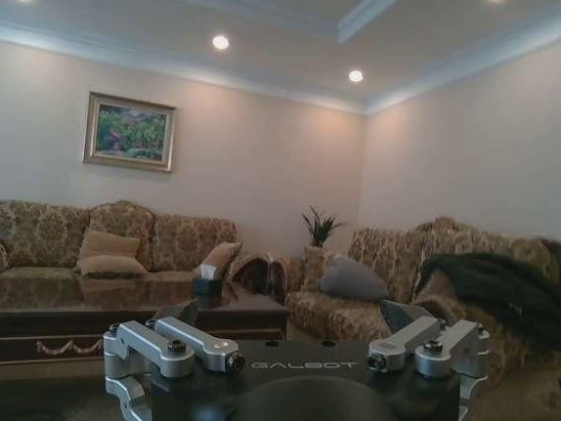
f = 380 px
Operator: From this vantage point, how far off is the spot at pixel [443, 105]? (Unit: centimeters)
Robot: Roughly 357.4 cm from the viewpoint.
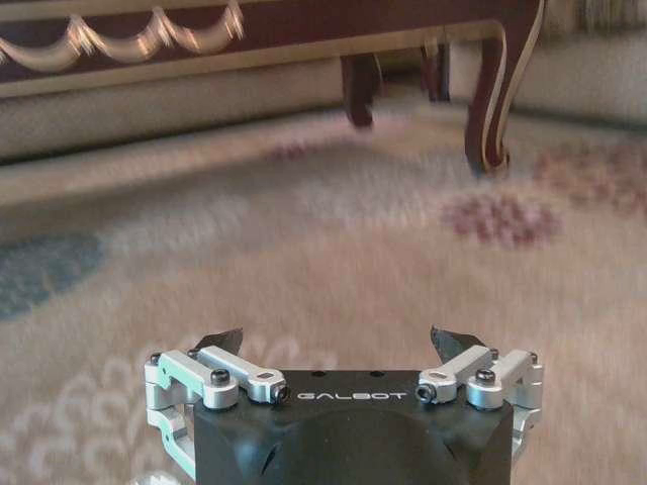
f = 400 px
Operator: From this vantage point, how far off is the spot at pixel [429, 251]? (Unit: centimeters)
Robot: Roughly 66.3 cm from the viewpoint.
